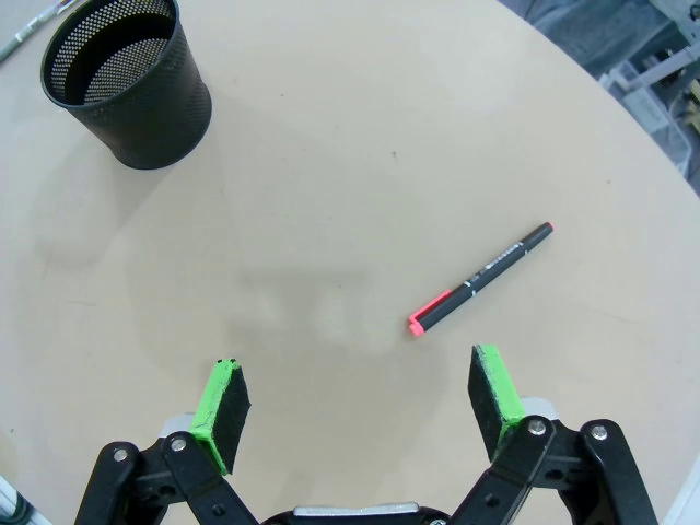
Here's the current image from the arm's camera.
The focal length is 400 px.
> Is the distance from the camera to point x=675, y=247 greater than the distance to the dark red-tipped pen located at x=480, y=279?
yes
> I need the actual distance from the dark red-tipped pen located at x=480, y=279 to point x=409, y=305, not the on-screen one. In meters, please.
0.050 m
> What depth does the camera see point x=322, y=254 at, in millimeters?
248 mm
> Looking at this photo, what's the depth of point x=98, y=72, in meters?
0.191 m
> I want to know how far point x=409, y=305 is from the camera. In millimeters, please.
252 mm
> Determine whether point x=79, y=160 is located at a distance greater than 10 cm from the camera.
yes
